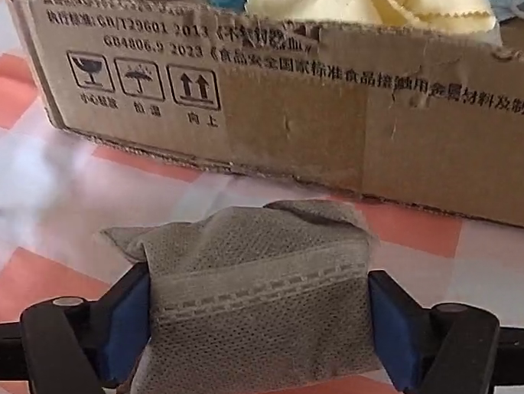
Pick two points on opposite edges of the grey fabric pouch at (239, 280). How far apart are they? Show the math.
True size ≈ 4.5 cm
Endpoints: (228, 208), (258, 392)
Size in pixels = √((258 - 228)² + (392 - 208)²) = 186 px
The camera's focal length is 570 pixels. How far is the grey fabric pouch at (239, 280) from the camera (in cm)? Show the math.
Depth = focal length × true size / size in pixels = 570 × 4.5 / 186 = 13.8 cm
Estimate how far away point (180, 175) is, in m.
0.248
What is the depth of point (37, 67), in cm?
24.2
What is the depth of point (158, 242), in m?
0.134
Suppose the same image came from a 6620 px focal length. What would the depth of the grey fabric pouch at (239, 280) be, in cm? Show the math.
Depth = focal length × true size / size in pixels = 6620 × 4.5 / 186 = 160.2 cm
